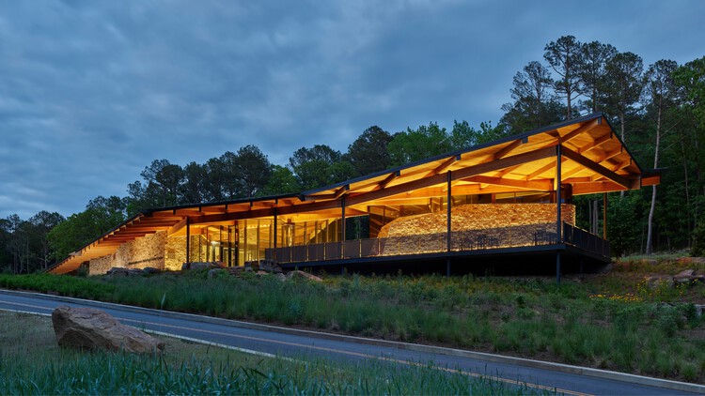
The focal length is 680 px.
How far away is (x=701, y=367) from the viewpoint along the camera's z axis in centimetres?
1214

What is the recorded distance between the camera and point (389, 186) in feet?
114

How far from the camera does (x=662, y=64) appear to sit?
5366 cm

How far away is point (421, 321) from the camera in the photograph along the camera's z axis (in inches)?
650

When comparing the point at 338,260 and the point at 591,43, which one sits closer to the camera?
the point at 338,260

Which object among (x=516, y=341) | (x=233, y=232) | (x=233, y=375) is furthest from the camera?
(x=233, y=232)

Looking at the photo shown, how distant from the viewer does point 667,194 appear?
56969 mm

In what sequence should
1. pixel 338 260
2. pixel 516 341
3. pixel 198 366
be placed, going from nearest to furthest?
1. pixel 198 366
2. pixel 516 341
3. pixel 338 260

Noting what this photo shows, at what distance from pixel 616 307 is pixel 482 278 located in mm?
9468

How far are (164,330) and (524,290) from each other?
550 inches

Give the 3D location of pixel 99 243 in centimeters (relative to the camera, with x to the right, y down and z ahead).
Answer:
(-1769, 318, 4734)

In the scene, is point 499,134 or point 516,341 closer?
point 516,341

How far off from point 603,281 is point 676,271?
3.54 metres

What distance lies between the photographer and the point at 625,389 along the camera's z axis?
1072 cm

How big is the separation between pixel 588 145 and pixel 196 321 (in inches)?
748

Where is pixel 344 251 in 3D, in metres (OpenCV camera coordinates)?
(-0.40, 2.66, 33.94)

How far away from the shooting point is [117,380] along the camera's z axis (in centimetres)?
730

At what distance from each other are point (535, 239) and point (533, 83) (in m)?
35.5

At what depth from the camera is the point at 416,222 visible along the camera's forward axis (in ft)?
112

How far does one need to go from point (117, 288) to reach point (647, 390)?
59.1 ft

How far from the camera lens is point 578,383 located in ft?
36.4

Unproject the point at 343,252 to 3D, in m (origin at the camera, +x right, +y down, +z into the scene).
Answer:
(-0.45, 2.76, 33.97)

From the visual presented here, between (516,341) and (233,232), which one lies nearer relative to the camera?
(516,341)
